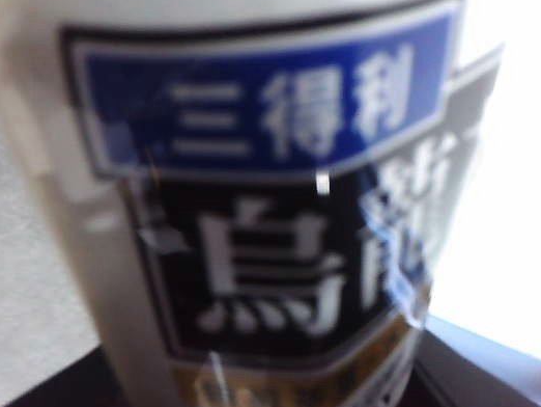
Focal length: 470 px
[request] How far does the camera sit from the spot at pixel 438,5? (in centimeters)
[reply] Its depth is about 10.6 centimeters.
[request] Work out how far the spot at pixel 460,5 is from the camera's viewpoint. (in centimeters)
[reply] Roughly 10.3 centimeters.
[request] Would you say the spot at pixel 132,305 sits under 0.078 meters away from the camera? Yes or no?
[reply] yes
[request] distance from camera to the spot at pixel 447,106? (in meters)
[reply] That's 0.112 meters.
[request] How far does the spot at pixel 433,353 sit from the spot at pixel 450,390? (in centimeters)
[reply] Around 1.2 centimeters.
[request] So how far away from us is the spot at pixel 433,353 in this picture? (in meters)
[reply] About 0.087 meters.
